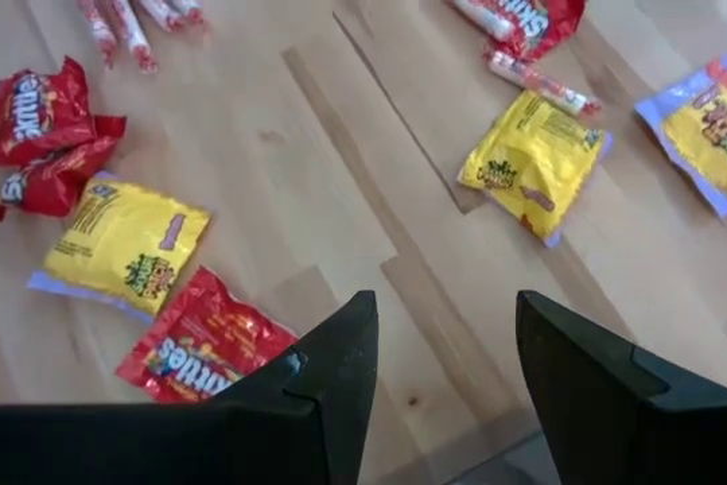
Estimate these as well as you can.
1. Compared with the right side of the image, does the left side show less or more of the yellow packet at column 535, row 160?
less
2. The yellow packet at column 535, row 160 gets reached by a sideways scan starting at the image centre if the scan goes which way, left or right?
right
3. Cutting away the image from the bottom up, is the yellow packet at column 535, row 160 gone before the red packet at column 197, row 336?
no
